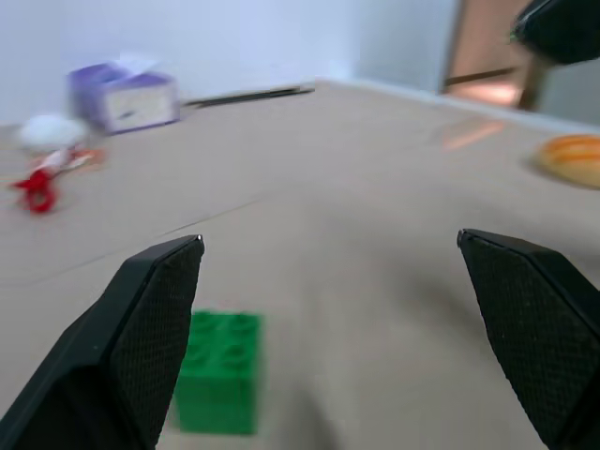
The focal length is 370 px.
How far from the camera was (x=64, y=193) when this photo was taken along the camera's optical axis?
1.133 feet

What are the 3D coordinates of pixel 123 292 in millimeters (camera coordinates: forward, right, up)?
(66, -32, -12)

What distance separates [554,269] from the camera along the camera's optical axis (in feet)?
0.228

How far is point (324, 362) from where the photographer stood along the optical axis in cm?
17.8

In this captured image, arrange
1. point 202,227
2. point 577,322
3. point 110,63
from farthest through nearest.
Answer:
1. point 110,63
2. point 202,227
3. point 577,322

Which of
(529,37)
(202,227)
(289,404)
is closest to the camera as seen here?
(529,37)

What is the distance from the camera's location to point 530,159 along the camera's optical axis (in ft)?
1.439

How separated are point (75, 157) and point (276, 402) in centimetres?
38.1

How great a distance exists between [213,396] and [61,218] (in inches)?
9.68

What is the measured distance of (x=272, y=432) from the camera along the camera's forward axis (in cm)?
15.0

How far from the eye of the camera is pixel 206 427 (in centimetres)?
14.5

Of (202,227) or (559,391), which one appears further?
(202,227)

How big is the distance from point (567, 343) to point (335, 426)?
114mm

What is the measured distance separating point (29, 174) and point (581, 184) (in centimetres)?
57.5

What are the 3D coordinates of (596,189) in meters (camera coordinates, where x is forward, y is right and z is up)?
(0.364, 0.296, 0.035)

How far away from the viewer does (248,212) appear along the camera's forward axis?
0.314 metres

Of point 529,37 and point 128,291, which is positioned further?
point 529,37

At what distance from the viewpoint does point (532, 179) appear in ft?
1.266

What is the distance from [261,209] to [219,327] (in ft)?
0.600

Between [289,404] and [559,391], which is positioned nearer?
[559,391]

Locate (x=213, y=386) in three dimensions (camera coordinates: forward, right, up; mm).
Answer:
(130, -31, -57)

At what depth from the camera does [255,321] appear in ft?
0.484
